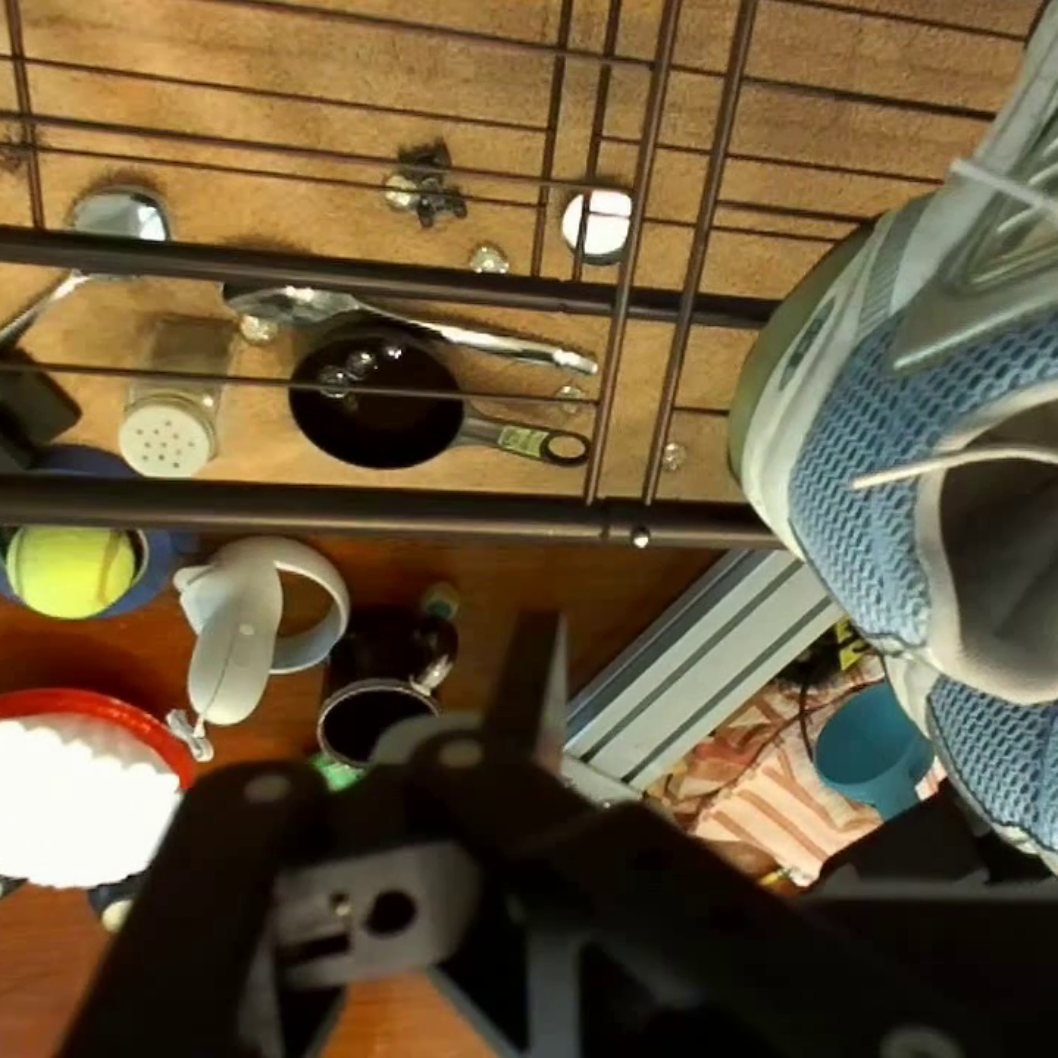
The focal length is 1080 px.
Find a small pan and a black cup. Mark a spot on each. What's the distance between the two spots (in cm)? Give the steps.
Small pan: pixel (379, 431), depth: about 61.4 cm
Black cup: pixel (393, 656), depth: about 66.1 cm
Offset in the image plane: about 13.4 cm
Depth offset = 66.1 - 61.4 = 4.7 cm
Total distance = sqrt(offset in the image plane^2 + depth offset^2) = sqrt(13.4^2 + 4.7^2) = 14.2 cm
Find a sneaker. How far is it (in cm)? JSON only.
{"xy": [1052, 413], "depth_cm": 23.0}
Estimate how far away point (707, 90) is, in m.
0.55
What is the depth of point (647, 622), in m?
0.76
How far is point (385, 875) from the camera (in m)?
0.11
